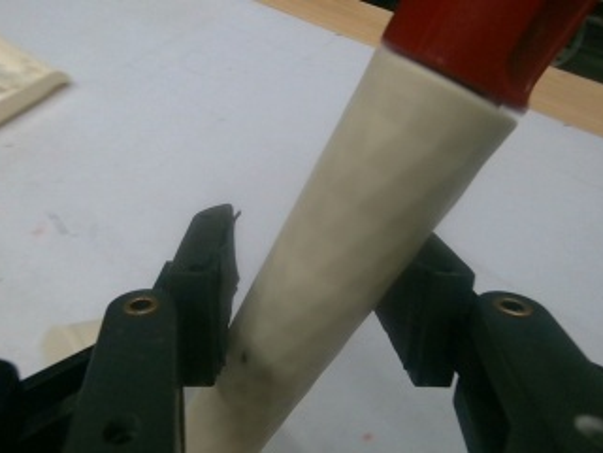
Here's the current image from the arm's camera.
| nearest pick (the point at (583,223), the point at (306,412)) | The point at (306,412) |
| nearest pick (the point at (25,93), the point at (227,23)) | The point at (25,93) |
| nearest pick (the point at (500,153), the point at (362,418)) | The point at (362,418) |
| depth at the point at (539,327) | 6.9 cm |
| Distance (the point at (306,412), the point at (362,418)) | 2.6 cm |
